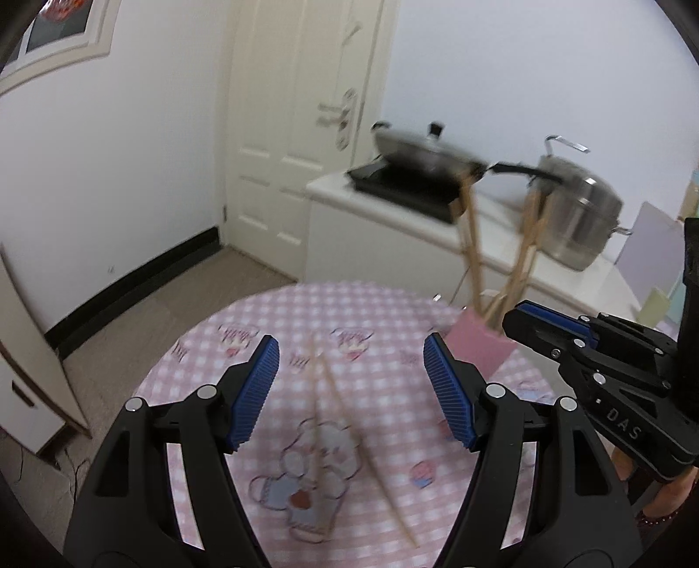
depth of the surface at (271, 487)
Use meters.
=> 0.180 meters
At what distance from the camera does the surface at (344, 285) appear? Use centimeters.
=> 43.6 centimeters
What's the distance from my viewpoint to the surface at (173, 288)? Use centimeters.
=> 127.2 centimeters
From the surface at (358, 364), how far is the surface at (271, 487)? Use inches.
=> 7.1 inches
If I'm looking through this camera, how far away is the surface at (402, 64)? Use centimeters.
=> 74.6 centimeters
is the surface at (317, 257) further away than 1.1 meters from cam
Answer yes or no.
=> No
